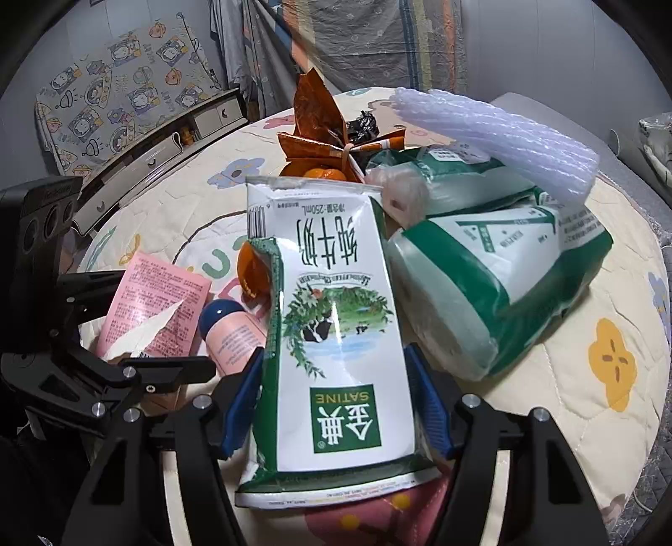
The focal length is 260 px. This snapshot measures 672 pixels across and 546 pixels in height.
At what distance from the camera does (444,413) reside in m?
0.070

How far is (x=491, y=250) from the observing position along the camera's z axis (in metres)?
0.092

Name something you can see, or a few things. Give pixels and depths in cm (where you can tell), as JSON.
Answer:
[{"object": "low cabinet", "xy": [168, 143], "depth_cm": 160.6}, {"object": "white foam net sleeve", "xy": [495, 134]}]

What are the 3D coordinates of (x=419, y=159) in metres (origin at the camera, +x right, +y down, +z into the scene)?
(0.050, -0.076, 0.135)

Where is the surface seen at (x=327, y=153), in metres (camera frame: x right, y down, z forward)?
(-0.008, -0.113, 0.198)

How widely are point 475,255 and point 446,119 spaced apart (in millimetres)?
101

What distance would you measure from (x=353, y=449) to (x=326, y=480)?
0.016 meters

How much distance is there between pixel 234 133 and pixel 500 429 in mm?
525

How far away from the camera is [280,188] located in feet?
0.434

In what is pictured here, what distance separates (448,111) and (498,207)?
0.071 m

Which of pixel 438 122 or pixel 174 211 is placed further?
pixel 174 211

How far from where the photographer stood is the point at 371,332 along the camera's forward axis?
0.335 feet

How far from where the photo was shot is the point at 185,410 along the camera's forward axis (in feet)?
0.219

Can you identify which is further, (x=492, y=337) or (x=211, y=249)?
(x=211, y=249)

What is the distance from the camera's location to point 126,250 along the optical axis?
22.7cm

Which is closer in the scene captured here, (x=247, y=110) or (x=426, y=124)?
(x=426, y=124)

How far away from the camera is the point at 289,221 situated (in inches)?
4.88

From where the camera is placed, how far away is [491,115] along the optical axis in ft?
0.372
